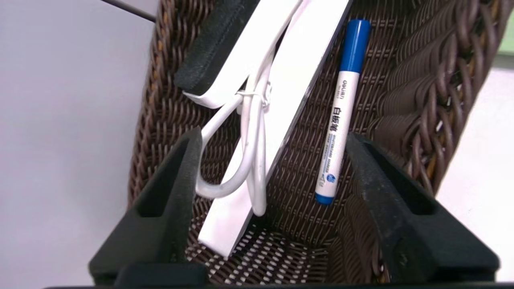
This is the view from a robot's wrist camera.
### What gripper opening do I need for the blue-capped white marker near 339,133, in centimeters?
1.6 cm

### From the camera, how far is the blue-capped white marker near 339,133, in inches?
8.5 in

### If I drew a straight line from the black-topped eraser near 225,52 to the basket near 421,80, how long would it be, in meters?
0.116 m

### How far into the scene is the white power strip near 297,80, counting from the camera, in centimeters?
17.6 cm

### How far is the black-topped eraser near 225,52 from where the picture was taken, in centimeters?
17.2 cm

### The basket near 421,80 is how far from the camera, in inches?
5.1 in

